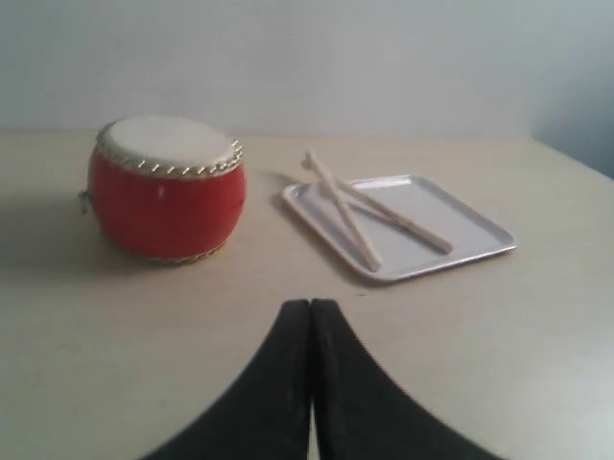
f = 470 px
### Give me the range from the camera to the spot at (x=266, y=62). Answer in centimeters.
69.5 centimeters from the camera.

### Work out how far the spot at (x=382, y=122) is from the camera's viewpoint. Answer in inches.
Maybe 33.4 inches.

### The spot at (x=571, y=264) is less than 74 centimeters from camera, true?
Yes.

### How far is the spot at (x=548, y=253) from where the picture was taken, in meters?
I'd estimate 0.602 meters.

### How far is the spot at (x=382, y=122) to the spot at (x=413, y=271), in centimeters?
Roughly 42.2 centimeters in a straight line.

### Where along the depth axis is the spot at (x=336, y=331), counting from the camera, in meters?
It's 0.098 meters away.

